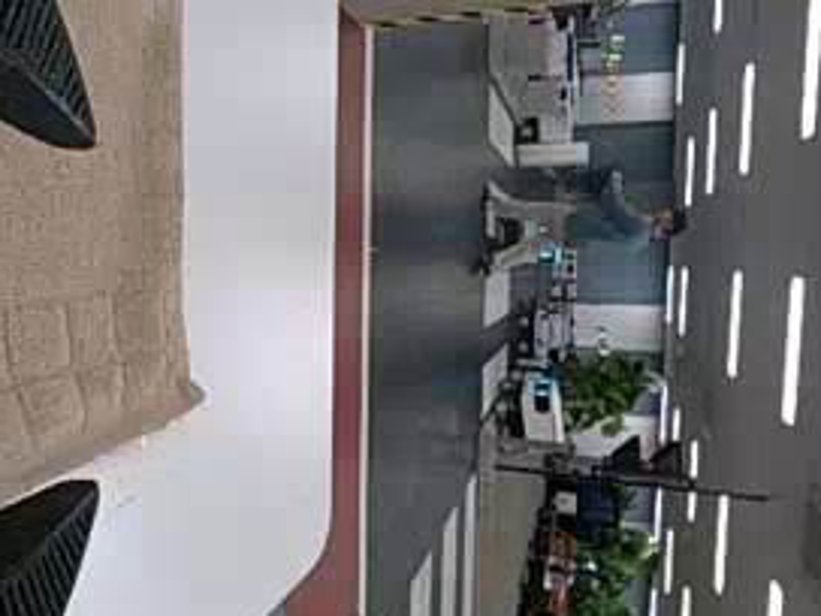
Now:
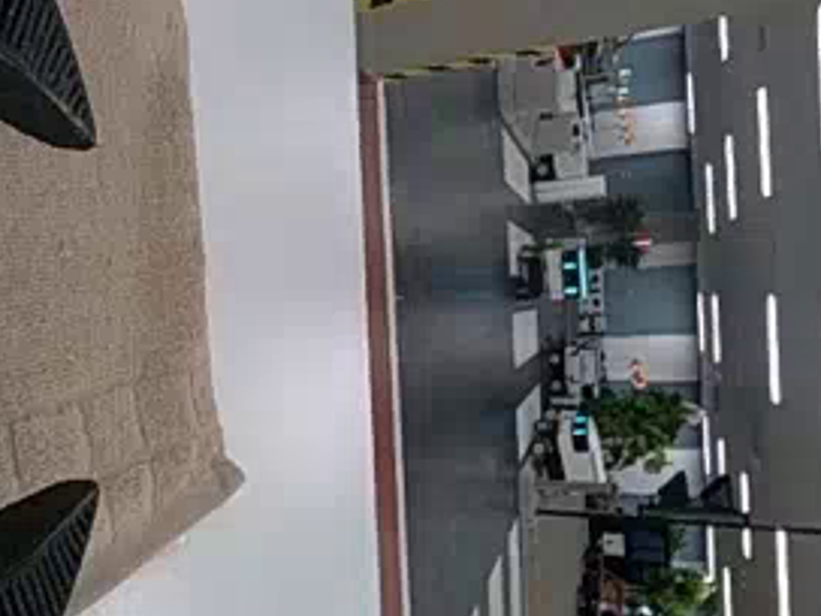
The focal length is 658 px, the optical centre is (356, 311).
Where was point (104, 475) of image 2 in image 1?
[80, 371]
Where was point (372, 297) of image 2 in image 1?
[348, 248]
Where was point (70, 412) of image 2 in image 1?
[56, 310]
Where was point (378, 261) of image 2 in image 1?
[356, 212]
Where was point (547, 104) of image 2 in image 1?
[537, 65]
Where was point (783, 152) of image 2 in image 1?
[763, 131]
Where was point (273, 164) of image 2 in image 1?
[250, 103]
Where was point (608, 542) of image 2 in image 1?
[561, 500]
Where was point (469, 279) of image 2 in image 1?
[445, 237]
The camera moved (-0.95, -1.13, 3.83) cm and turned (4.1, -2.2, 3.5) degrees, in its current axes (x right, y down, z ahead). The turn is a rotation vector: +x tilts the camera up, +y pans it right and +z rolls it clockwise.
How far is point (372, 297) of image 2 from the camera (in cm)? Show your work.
Same point in image 1: (348, 248)
Lens distortion: small
With the camera's turn undone = (348, 248) rotated by (-4.1, 2.2, -3.5) degrees = (371, 295)
Parallax in y = 295 - 297 = -2 px, too small to triangulate
Depth by eye: about 292.0 cm
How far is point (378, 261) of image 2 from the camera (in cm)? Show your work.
Same point in image 1: (356, 212)
Lens distortion: small
With the camera's turn undone = (356, 212) rotated by (-4.1, 2.2, -3.5) degrees = (377, 259)
Parallax in y = 259 - 261 = -2 px, too small to triangulate
Depth by eye: about 299.0 cm
